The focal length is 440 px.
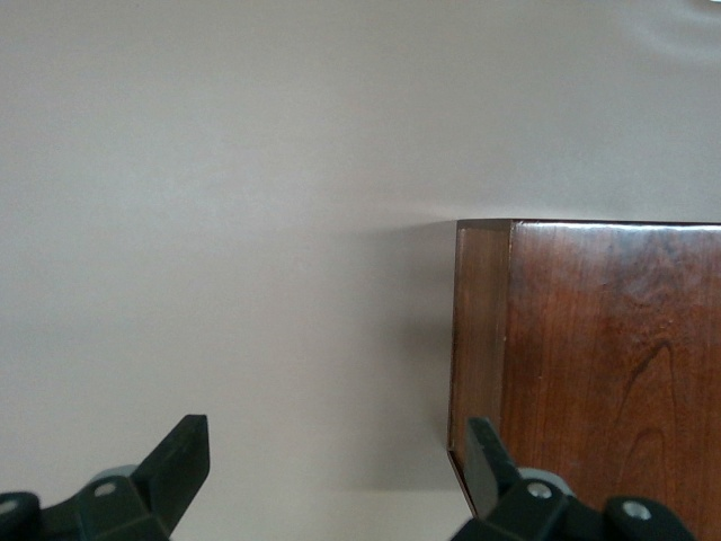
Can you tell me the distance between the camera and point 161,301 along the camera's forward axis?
61.6cm

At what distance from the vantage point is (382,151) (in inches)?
23.65

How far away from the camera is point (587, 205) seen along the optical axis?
617 mm

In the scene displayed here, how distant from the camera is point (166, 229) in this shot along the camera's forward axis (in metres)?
0.60

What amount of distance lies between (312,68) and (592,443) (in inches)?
21.95

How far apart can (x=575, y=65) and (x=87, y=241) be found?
2.353ft

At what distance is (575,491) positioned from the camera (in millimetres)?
437

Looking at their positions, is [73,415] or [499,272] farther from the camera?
[73,415]

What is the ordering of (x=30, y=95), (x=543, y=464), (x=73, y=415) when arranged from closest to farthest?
(x=543, y=464), (x=30, y=95), (x=73, y=415)

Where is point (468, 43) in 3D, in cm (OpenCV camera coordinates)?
(14.1, -31.4, 58.7)

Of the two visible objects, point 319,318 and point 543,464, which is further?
point 319,318

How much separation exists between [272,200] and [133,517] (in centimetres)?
54.4

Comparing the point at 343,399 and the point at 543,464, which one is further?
the point at 343,399

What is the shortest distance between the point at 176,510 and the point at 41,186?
63.8 cm

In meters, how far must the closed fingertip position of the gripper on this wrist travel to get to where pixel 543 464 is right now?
0.35

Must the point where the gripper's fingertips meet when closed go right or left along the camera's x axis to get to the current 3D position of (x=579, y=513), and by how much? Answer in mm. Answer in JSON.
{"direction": "right", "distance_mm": 62}

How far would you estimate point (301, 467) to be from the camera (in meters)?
0.65

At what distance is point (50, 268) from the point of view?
0.61m

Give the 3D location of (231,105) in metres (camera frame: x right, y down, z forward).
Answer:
(-0.179, -0.230, 0.588)

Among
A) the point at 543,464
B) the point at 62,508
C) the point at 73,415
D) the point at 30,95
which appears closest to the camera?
the point at 62,508

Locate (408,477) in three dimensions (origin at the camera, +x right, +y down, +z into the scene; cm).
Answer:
(6.7, 30.5, 65.7)

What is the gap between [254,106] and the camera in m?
0.59

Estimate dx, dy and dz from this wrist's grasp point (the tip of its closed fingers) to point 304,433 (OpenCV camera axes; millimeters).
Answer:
(-77, 171, 480)

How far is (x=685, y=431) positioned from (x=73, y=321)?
762 mm

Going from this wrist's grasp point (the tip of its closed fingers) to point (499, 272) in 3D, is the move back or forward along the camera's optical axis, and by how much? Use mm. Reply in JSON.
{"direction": "forward", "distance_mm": 272}

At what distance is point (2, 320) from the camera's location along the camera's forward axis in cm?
61.2

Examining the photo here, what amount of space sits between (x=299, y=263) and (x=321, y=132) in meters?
0.18
